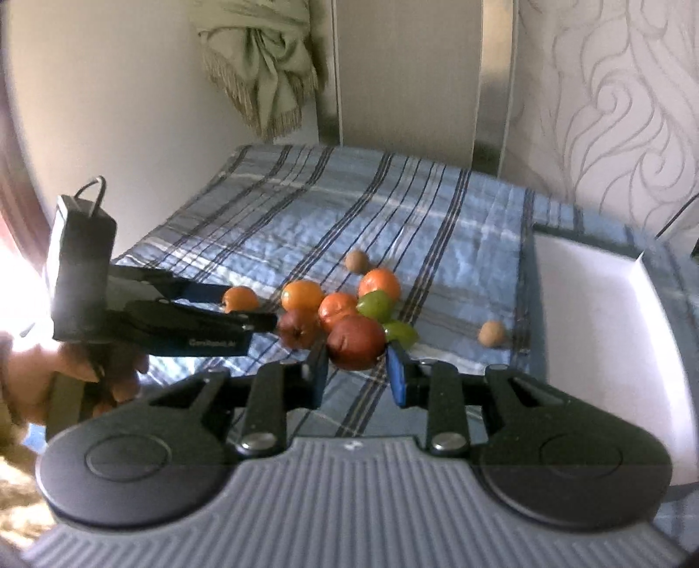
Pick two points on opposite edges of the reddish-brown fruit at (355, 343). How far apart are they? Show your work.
Real span ≈ 2.5 cm
Endpoints: (346, 369), (365, 317)
Span in the image = √((365 − 346)² + (369 − 317)²) = 55 px
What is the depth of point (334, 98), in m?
0.611
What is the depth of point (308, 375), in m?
0.094
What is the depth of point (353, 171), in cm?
51.2
